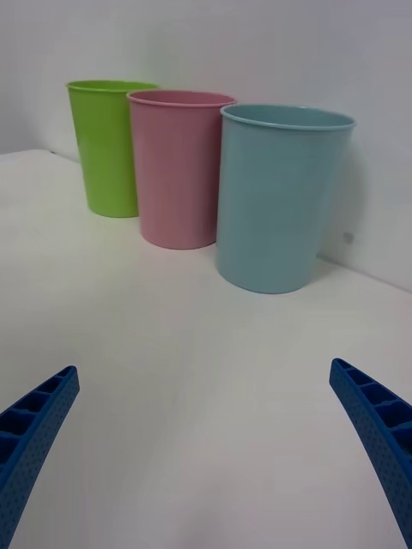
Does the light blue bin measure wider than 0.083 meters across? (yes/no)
yes

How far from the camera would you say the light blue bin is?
0.399 meters

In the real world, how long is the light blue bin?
0.266 meters

